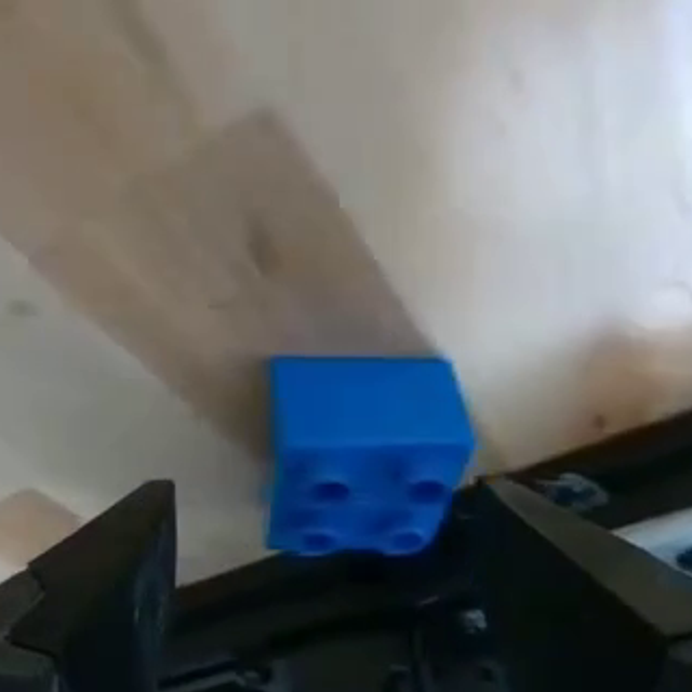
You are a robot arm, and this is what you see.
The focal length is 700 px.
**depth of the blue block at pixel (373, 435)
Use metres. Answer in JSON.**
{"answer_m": 0.116}

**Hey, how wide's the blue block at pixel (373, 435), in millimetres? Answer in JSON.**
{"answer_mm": 34}

